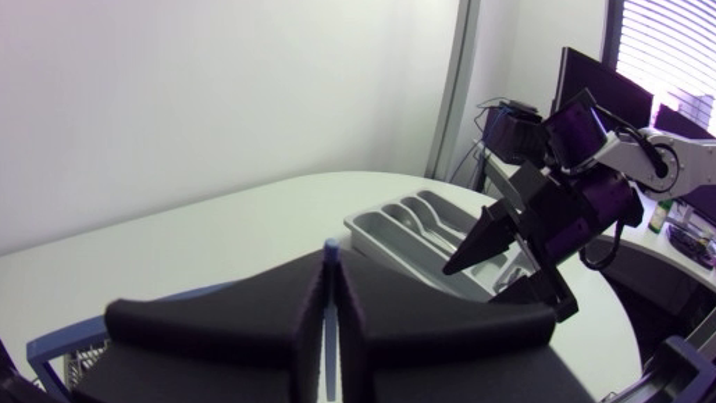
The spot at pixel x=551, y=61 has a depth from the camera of 1642 mm.
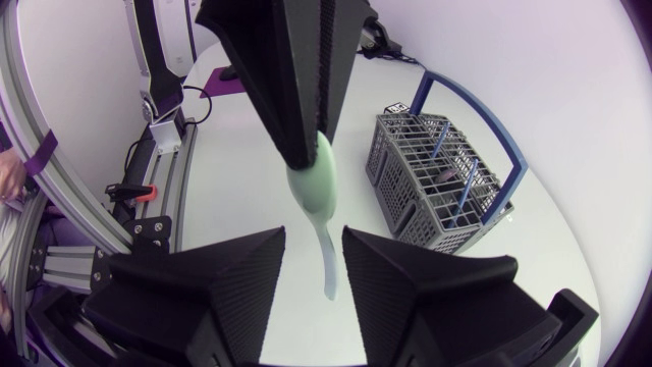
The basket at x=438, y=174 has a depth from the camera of 267 mm.
